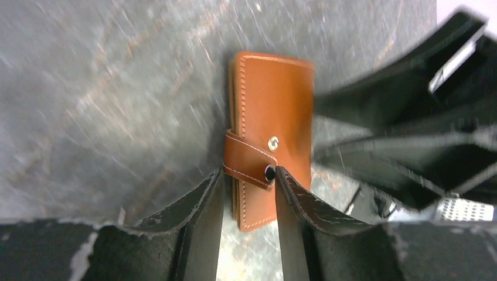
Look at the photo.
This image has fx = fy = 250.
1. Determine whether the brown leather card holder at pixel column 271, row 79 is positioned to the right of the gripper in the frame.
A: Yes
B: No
A
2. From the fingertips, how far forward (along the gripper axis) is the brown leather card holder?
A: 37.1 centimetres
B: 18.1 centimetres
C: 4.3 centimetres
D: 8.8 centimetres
C
